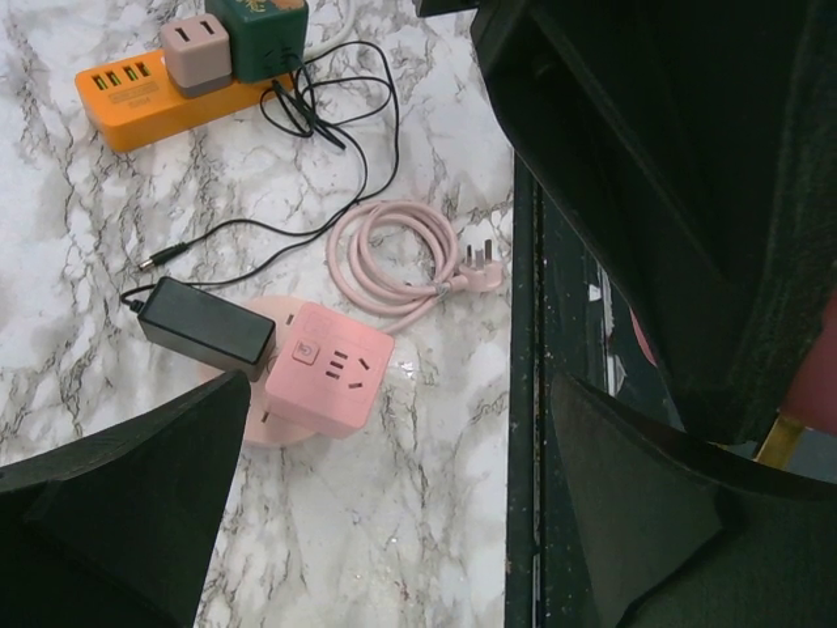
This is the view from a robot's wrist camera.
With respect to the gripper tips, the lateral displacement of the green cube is 4 inches to the left.
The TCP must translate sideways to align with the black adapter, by 5 inches to the left.
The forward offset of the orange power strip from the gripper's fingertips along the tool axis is 11 inches.
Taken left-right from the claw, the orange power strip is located 8 inches to the left.
